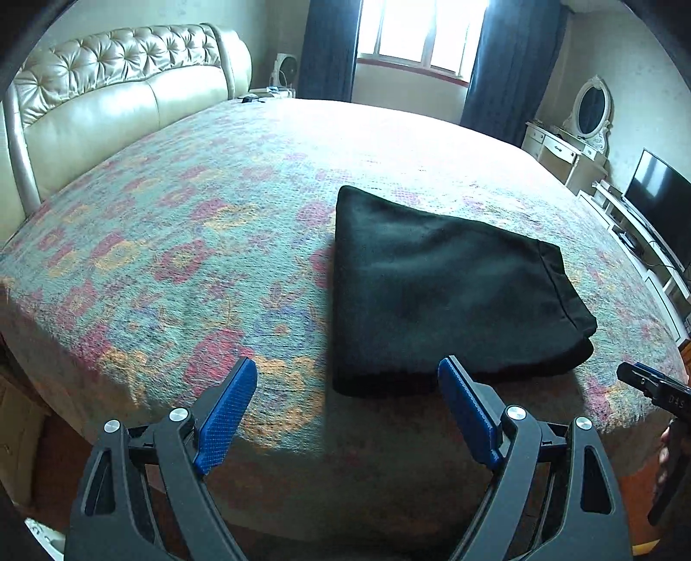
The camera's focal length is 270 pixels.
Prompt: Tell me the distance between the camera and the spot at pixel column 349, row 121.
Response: ~858 mm.

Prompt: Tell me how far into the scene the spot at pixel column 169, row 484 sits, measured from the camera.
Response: ~40 mm.

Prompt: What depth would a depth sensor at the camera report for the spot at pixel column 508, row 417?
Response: ~66 mm.

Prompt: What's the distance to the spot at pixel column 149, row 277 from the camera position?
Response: ~243 mm.

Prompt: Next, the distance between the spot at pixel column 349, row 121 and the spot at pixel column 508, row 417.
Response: ~1044 mm.

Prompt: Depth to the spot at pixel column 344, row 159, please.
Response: ~535 mm.

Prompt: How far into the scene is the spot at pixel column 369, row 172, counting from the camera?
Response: ~497 mm.

